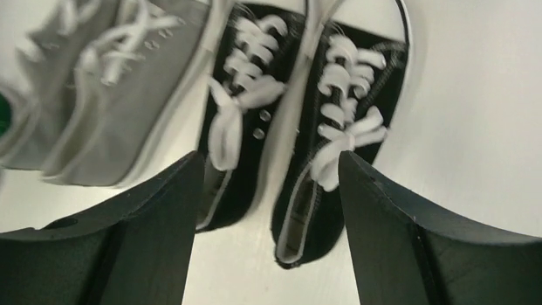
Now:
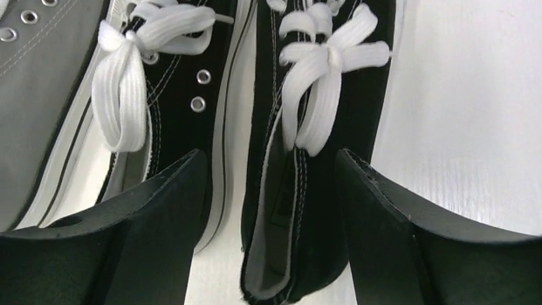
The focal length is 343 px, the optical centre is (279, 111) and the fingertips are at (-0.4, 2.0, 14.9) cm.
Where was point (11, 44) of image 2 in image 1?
[140, 63]
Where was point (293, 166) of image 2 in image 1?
[312, 189]
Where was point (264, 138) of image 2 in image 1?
[298, 172]
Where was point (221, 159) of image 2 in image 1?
[264, 166]
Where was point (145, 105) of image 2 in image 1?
[239, 145]
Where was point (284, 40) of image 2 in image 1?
[323, 117]
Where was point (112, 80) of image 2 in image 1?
[224, 128]
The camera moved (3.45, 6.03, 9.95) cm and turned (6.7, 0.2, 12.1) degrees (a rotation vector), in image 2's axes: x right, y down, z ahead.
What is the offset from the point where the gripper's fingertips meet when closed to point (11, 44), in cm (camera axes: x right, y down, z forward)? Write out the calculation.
Same point in image 1: (140, 63)
Lens distortion: small
Without the rotation = (140, 63) rotated by (-6.7, -0.2, -12.1) degrees = (136, 133)
Shift in x = 136 - 11 = 125 px
Pixels from centre = 136 - 279 = -143 px
Depth = (focal length * move right - pixels from centre * move ahead) / shift = (343 * 3.45 - (-143) * 9.95) / 125 = (1183.35 - (-1422.85)) / 125 = 2606.2 / 125 = 20.8 cm
Right of the camera ~ -16.5 cm
Down from the camera ~ -4.1 cm
Offset = (right, down, depth) - fingertips = (-16.5, -4.1, 20.8) - (-0.4, 2.0, 14.9) = (-16.1, -6.1, 5.9) cm
Is that point where the fingertips would close? no
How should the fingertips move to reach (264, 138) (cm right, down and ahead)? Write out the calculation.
Same point in image 1: (298, 172)
Lens distortion: small
Without the rotation = (298, 172) rotated by (-6.7, -0.2, -12.1) degrees = (314, 209)
Shift in y = 209 - 138 = 71 px
Pixels from centre = 209 - 111 = 98 px
Depth = (focal length * move down - pixels from centre * move ahead) / shift = (343 * 6.03 - 98 * 9.95) / 71 = (2068.29 - 975.1) / 71 = 1093.19 / 71 = 15.4 cm
Right of the camera = (x - centre x) * depth / focal length = (264 - 279) * 15.4 / 343 = -0.7 cm
Down from the camera = (y - centre y) * depth / focal length = (138 - 111) * 15.4 / 343 = 1.2 cm
Offset = (right, down, depth) - fingertips = (-0.7, 1.2, 15.4) - (-0.4, 2.0, 14.9) = (-0.3, -0.8, 0.5) cm
Is that point where the fingertips would close? maybe
